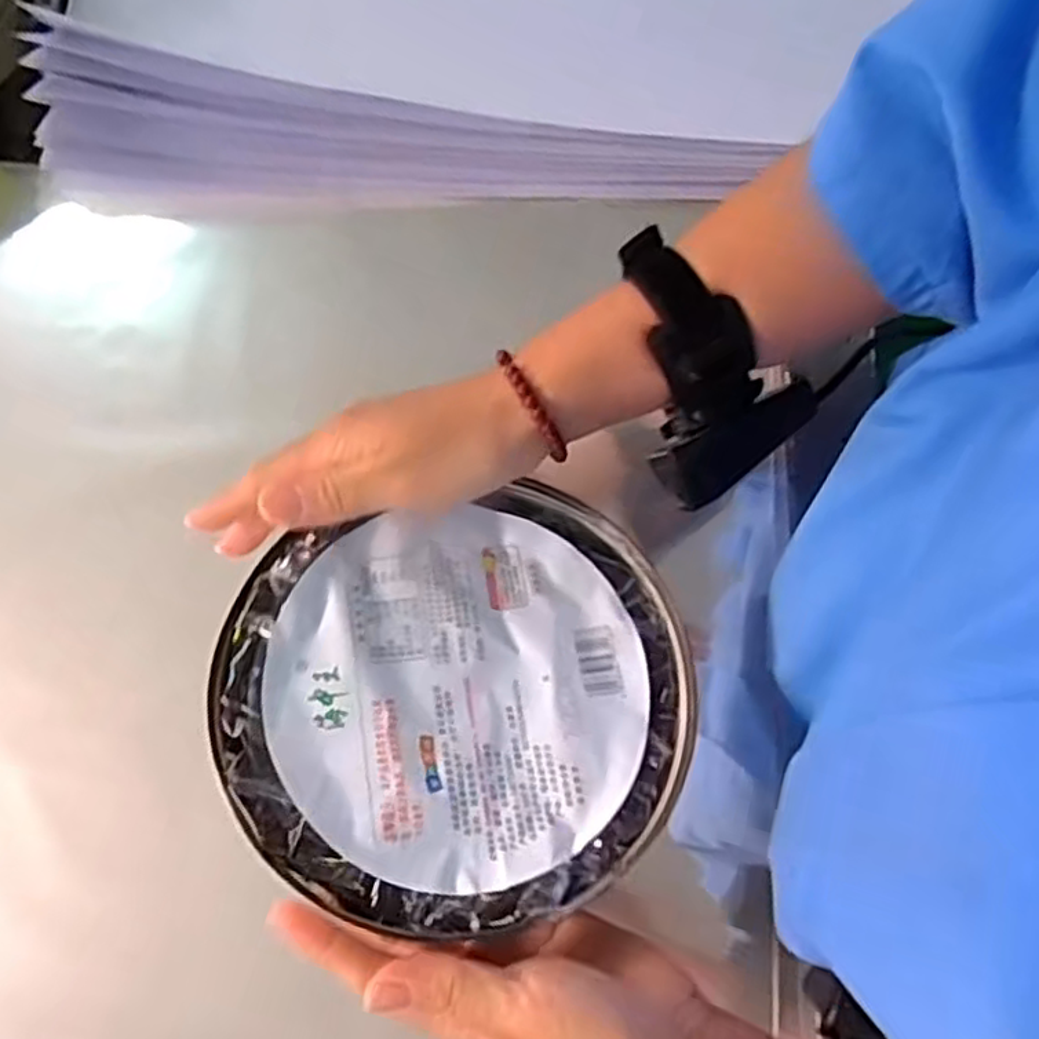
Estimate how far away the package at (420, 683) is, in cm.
34.5
